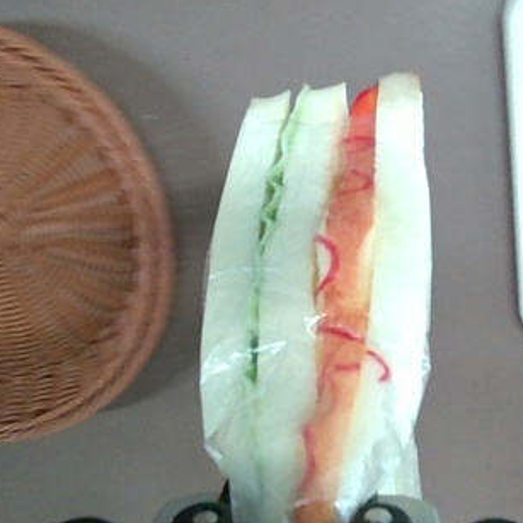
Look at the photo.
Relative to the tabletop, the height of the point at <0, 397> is 3.4 centimetres.
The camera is 47.5 centimetres above the tabletop.
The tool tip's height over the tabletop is 32.9 centimetres.
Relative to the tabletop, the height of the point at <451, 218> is 0.0 centimetres.
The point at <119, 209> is 1.6 centimetres above the tabletop.
